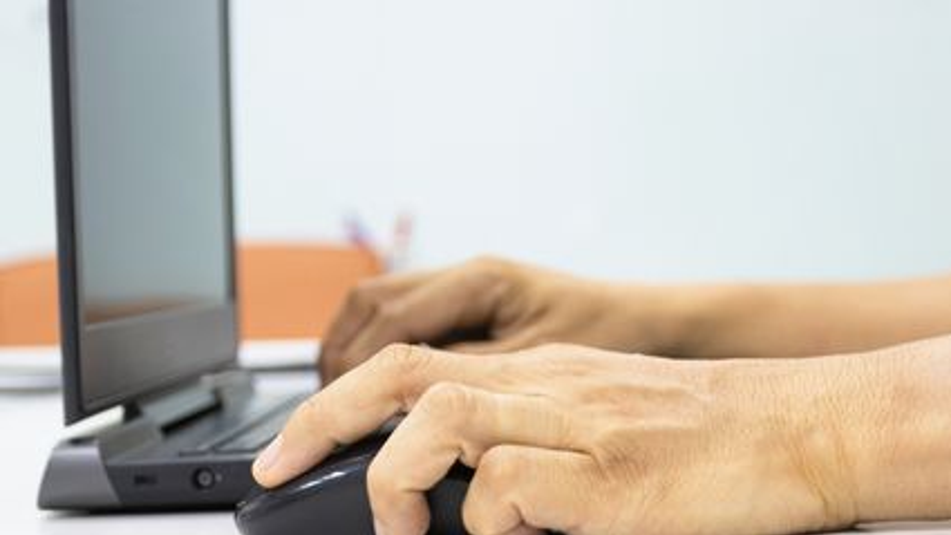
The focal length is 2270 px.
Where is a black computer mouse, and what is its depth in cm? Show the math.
Pixel: (343, 507)
Opposite edges: (238, 513), (464, 498)
Size in the image = sqrt((464 - 238)**2 + (513 - 498)**2) = 226 px
True size ~ 6.3 cm
Distance = focal length * true size / size in the image = 2270 * 6.3 / 226 = 63.3 cm
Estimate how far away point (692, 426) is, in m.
0.621
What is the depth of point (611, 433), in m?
0.616
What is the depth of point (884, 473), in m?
0.624
